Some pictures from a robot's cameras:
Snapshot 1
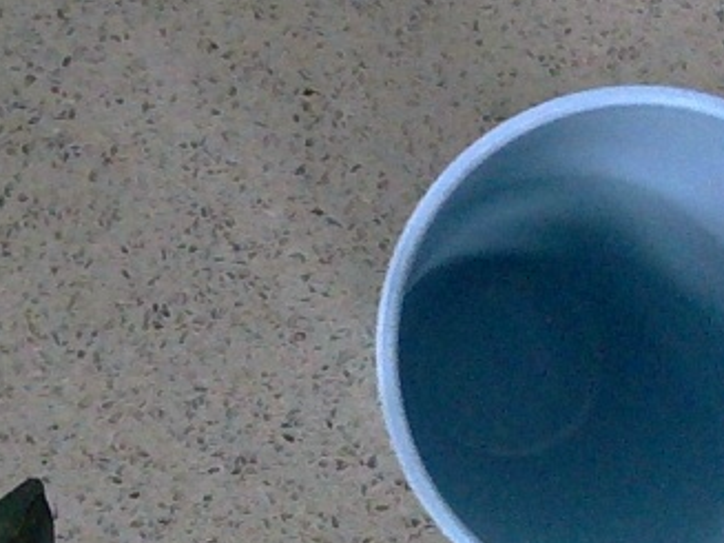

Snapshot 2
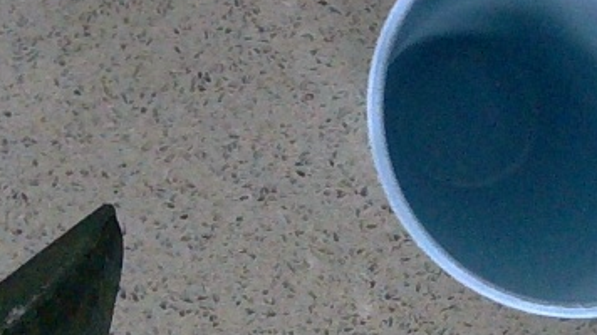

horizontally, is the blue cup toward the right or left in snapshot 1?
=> right
